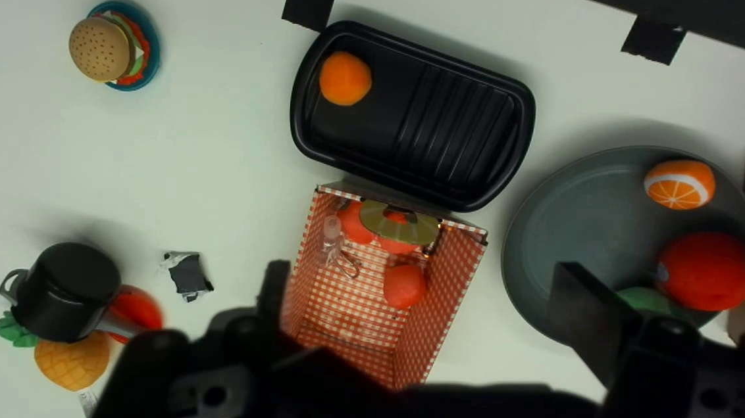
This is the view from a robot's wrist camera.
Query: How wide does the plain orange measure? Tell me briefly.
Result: I'd put it at 5.6cm.
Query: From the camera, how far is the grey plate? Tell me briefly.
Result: I'd estimate 55.3cm.
